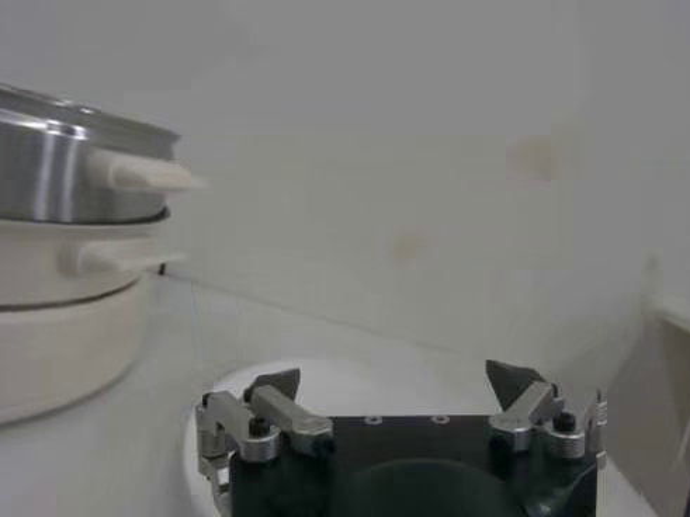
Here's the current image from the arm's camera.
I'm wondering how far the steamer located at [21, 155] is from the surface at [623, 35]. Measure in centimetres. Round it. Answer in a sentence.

The surface at [623, 35] and the steamer located at [21, 155] sit about 71 centimetres from each other.

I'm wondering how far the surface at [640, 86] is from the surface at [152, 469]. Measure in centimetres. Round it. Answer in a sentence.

The surface at [152, 469] and the surface at [640, 86] sit about 74 centimetres from each other.

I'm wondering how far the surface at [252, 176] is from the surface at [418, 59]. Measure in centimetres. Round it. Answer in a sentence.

The surface at [418, 59] and the surface at [252, 176] sit about 29 centimetres from each other.

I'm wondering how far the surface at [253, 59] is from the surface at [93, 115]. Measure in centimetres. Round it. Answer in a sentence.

The surface at [93, 115] and the surface at [253, 59] sit about 42 centimetres from each other.

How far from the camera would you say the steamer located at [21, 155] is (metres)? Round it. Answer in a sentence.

The steamer located at [21, 155] sits 0.28 metres from the camera.

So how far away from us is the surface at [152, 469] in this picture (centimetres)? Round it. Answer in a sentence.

The camera is separated from the surface at [152, 469] by 32 centimetres.

